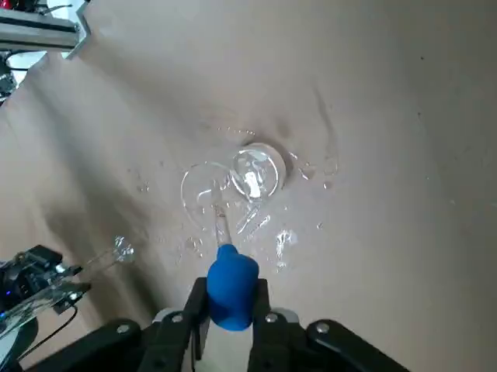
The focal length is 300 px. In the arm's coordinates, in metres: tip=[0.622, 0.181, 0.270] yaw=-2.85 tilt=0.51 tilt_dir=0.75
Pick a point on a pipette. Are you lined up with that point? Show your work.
Pipette: at (233, 287)
Where the gripper would land: (338, 168)
Offset right in the picture ≈ 0.009 m (as if seen from straight overhead; perspective puts the point's pixel left of the landing spot)
Offset up in the picture ≈ 0.017 m (as if seen from straight overhead; perspective puts the point's pixel below the landing spot)
Picture right, in the arm's axes = (cos(yaw), sin(yaw)) = (cos(-2.85), sin(-2.85)) = (-0.958, -0.287)
Picture up, in the arm's axes = (-sin(yaw), cos(yaw)) = (0.287, -0.958)
Move = offset right × picture right + offset up × picture up = 0.009 × (-0.958, -0.287) + 0.017 × (0.287, -0.958) = (-0.004, -0.019) m
Target = tip + move = (0.622, 0.181) + (-0.004, -0.019) = (0.618, 0.162) m
Length of the move = √((-0.004)² + (-0.019)²) = 0.019 m
Lined up (within 0.02 m)? 0.019 < 0.02, so yes
